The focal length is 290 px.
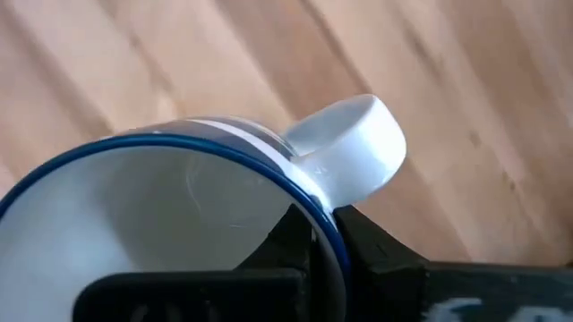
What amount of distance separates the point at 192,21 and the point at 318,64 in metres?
0.072

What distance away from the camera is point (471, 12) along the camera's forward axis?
0.158 m

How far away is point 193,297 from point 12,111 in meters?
0.198

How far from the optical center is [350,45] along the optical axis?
159mm

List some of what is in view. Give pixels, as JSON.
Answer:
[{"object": "handle", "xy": [353, 147]}]

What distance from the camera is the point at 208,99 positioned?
16.3cm

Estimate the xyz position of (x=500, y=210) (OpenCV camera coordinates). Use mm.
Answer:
(129, 30, 179)

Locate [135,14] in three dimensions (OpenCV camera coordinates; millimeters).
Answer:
(-84, -79, 154)

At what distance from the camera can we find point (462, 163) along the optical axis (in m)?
0.173

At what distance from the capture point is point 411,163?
172 mm

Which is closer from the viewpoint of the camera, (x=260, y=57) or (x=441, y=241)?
(x=260, y=57)

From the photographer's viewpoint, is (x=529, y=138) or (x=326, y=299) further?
(x=529, y=138)

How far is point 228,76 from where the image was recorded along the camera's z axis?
161 mm

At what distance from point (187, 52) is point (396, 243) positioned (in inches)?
5.69

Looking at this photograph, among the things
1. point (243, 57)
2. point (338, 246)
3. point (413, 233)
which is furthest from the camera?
point (413, 233)

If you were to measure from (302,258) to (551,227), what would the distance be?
202 mm

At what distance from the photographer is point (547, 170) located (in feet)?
0.574

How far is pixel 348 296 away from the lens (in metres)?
0.071
